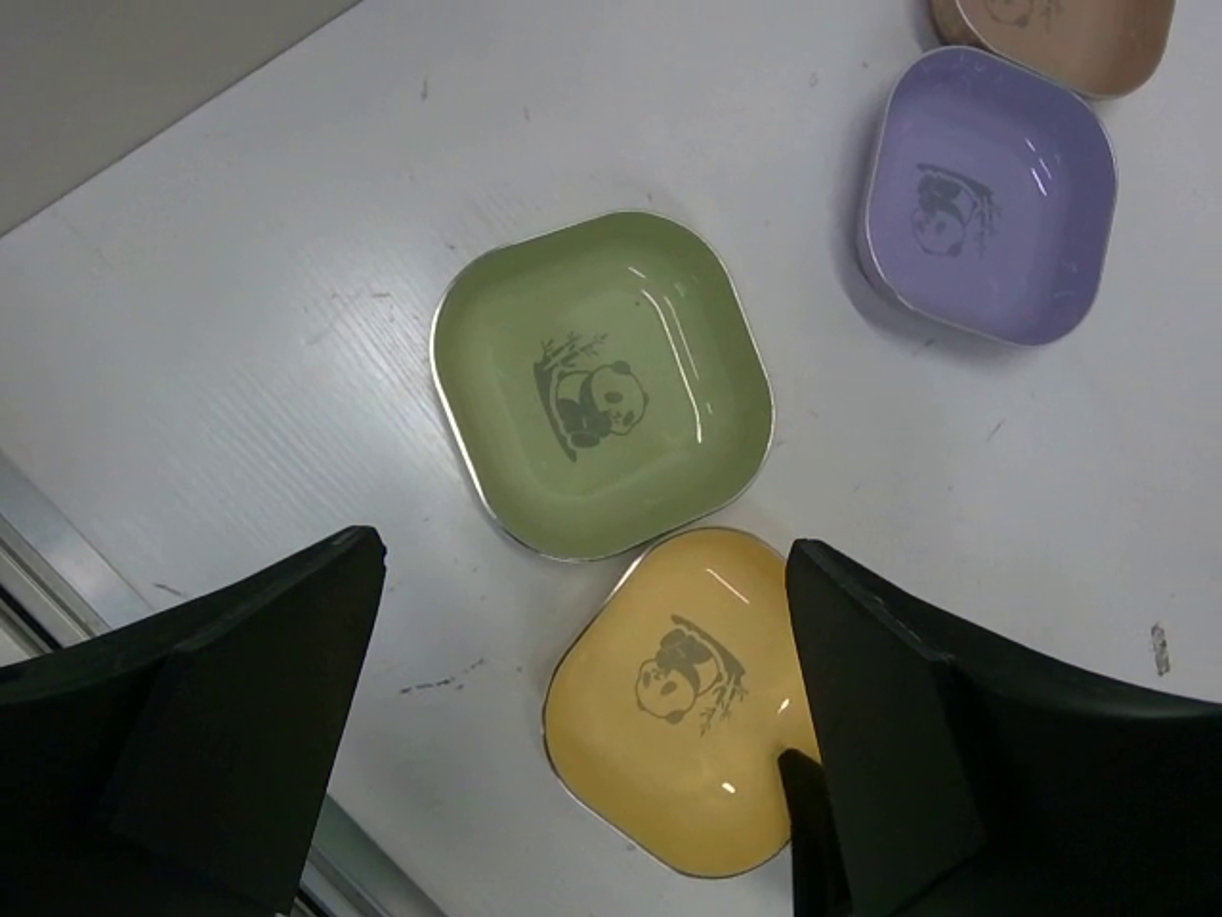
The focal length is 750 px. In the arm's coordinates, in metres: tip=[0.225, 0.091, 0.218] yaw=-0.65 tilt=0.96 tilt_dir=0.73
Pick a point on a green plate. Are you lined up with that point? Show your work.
Green plate: at (600, 377)
Where the gripper would land if lowered straight down: (483, 521)
Error right in the image: about 0.054 m
Error up in the image: about 0.069 m
Image right, in the arm's axes = (cos(yaw), sin(yaw)) = (cos(-0.65), sin(-0.65)) = (0.796, -0.605)
Image up, in the arm's axes = (-sin(yaw), cos(yaw)) = (0.605, 0.796)
Move = error right * image right + error up * image up = 0.054 * (0.796, -0.605) + 0.069 * (0.605, 0.796) = (0.085, 0.022) m
Goal = tip + move = (0.225, 0.091) + (0.085, 0.022) = (0.310, 0.113) m
Distance to move = sqrt(0.085^2 + 0.022^2) = 0.088 m
Lined up (within 0.02 m)? 0.088 >= 0.02, so no
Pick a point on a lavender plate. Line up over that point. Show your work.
Lavender plate: at (990, 199)
Where the gripper would land if lowered straight down: (483, 521)
Error right in the image: about 0.276 m
Error up in the image: about 0.180 m
Image right, in the arm's axes = (cos(yaw), sin(yaw)) = (cos(-0.65), sin(-0.65)) = (0.796, -0.605)
Image up, in the arm's axes = (-sin(yaw), cos(yaw)) = (0.605, 0.796)
Move = error right * image right + error up * image up = 0.276 * (0.796, -0.605) + 0.180 * (0.605, 0.796) = (0.329, -0.024) m
Goal = tip + move = (0.225, 0.091) + (0.329, -0.024) = (0.554, 0.067) m
Distance to move = sqrt(0.329^2 + (-0.024)^2) = 0.330 m
Lined up before moving (within 0.02 m)? 0.330 >= 0.02, so no
